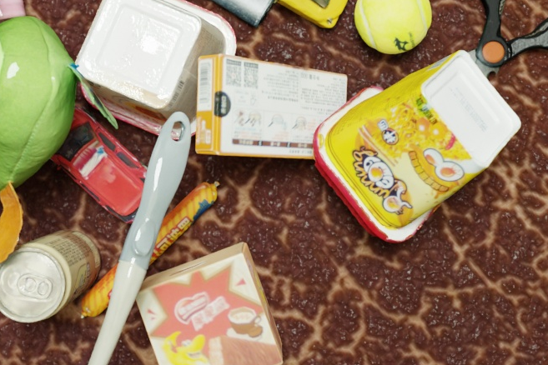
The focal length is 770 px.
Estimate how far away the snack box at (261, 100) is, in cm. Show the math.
Edge pixels: (196, 100), (346, 100)
Physical span ≈ 12.1 cm
Span in pixels = 346 - 196 = 150 px
Depth = focal length · physical span / span in pixels = 770 · 12.1 / 150 = 62.1 cm
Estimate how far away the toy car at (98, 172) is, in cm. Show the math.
Edge pixels: (75, 108), (129, 222)
Physical span ≈ 10.8 cm
Span in pixels = √((129 - 75)² + (222 - 108)²) = 126 px
Depth = focal length · physical span / span in pixels = 770 · 10.8 / 126 = 66.0 cm
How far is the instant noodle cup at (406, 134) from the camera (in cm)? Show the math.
Edge pixels: (343, 200), (491, 83)
Physical span ≈ 14.8 cm
Span in pixels = √((491 - 343)² + (200 - 83)²) = 189 px
Depth = focal length · physical span / span in pixels = 770 · 14.8 / 189 = 60.3 cm
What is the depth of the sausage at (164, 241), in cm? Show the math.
Edge pixels: (81, 315), (218, 181)
Physical span ≈ 16.5 cm
Span in pixels = √((218 - 81)² + (315 - 181)²) = 192 px
Depth = focal length · physical span / span in pixels = 770 · 16.5 / 192 = 66.2 cm
